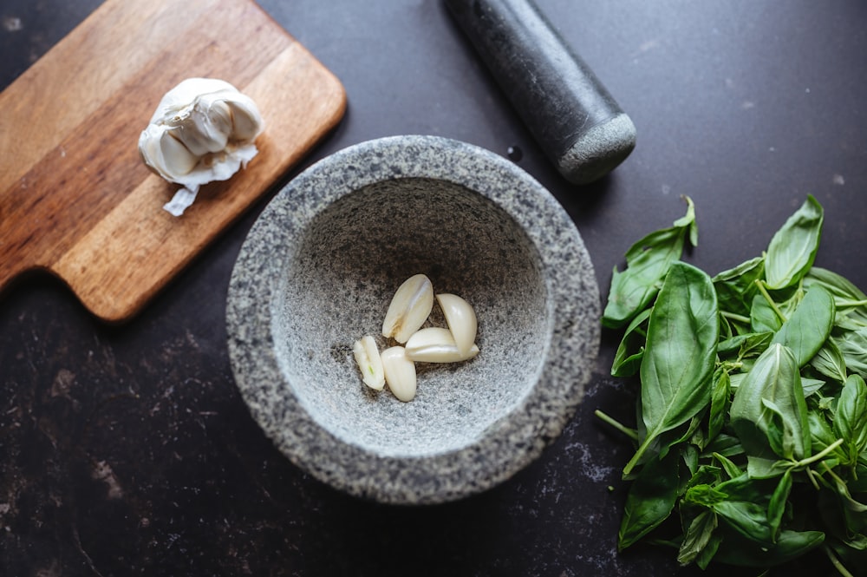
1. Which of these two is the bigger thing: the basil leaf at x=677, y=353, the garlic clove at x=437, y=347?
the basil leaf
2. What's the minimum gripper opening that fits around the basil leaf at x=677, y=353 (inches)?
1.2 inches
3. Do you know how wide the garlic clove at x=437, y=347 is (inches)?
0.6 inches
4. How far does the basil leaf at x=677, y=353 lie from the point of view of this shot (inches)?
15.5 inches
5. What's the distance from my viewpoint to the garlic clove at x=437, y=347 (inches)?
15.3 inches
